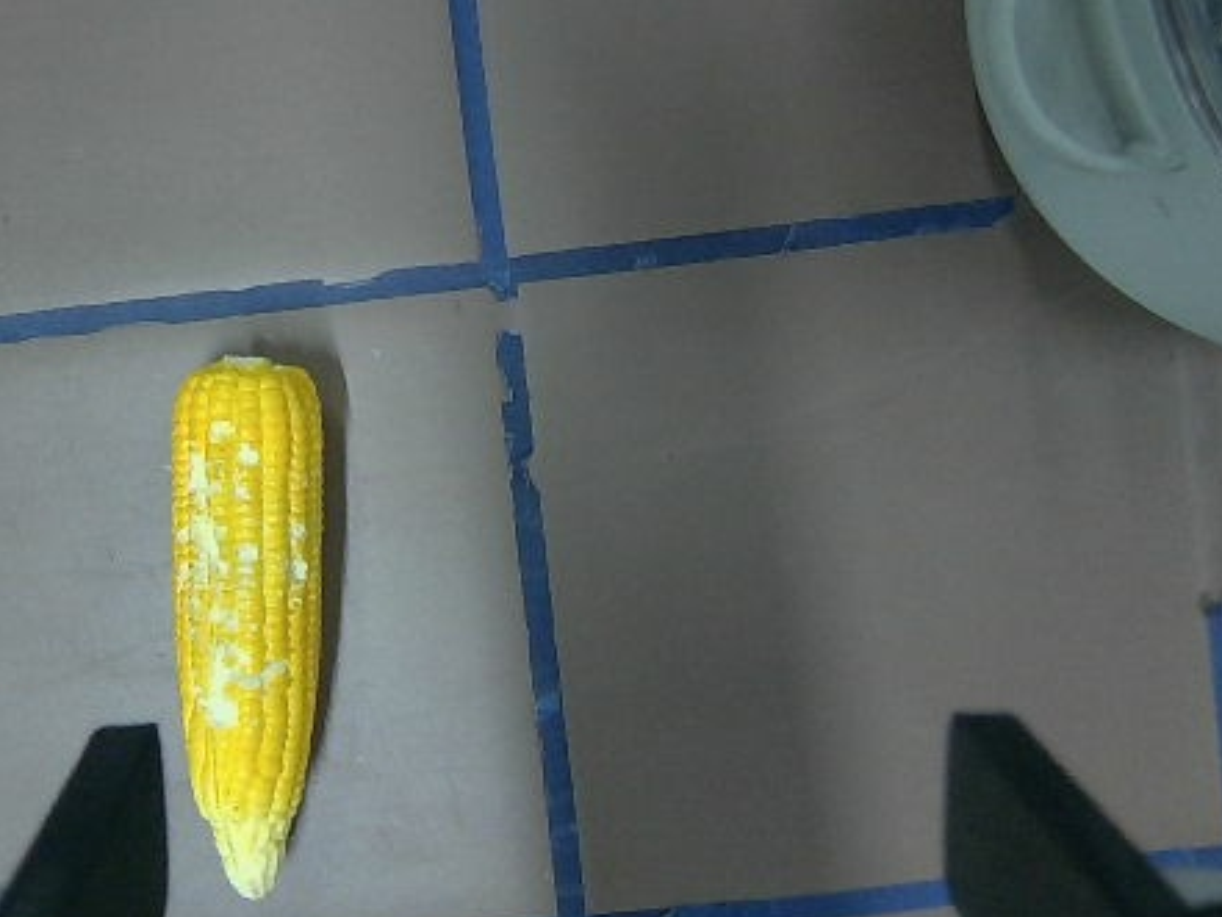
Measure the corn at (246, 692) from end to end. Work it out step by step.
Actual span: about 18.3 cm
Edges: (246, 358), (246, 896)
Span in the image = 896 - 358 = 538 px
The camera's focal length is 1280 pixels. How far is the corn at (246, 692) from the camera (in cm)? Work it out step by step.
Distance = focal length * actual span / span in the image = 1280 * 18.3 / 538 = 43.5 cm
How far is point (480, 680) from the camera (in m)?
0.461
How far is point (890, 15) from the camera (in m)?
0.453
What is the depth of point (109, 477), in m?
0.465
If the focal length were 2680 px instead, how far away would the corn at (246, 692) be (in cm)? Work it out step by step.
Distance = focal length * actual span / span in the image = 2680 * 18.3 / 538 = 91.2 cm
